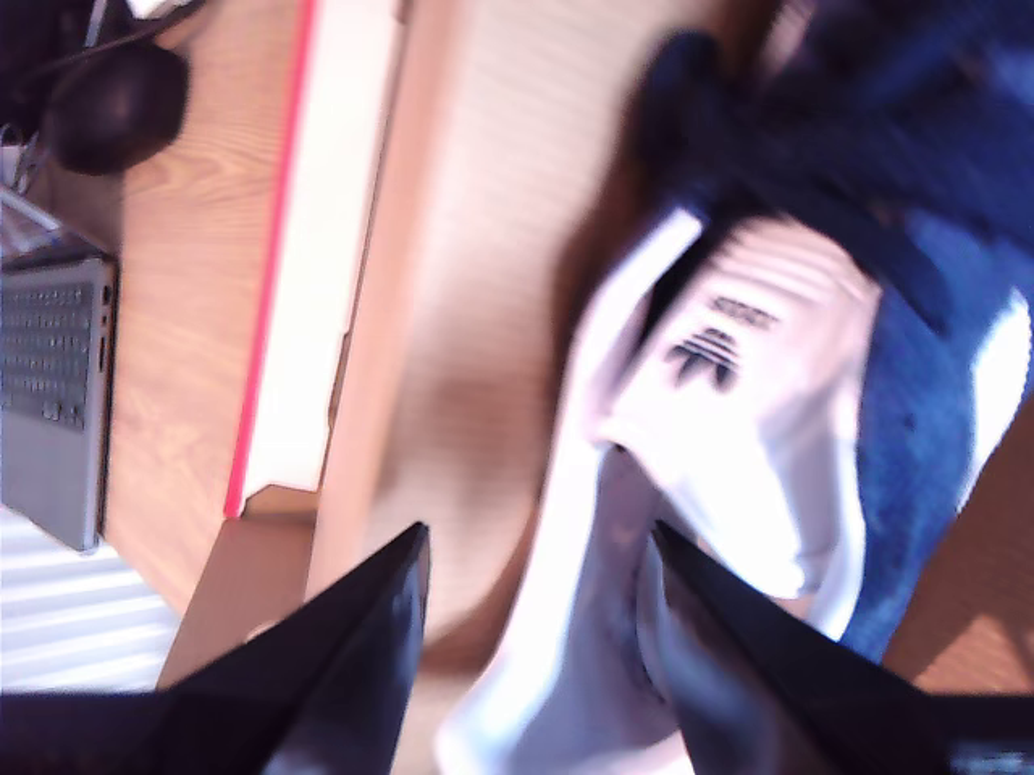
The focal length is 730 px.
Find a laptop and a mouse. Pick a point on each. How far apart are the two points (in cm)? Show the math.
Laptop: at (57, 389), depth ≈ 64.9 cm
Mouse: at (113, 105), depth ≈ 49.2 cm
Difference across the image ≈ 23.4 cm
Depth difference = 64.9 − 49.2 = 15.7 cm
Total distance = √(difference across the image² + depth difference²) = √(23.4² + 15.7²) = 28.2 cm
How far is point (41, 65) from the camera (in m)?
0.693
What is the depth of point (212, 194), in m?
0.466
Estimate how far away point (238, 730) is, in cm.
6.4
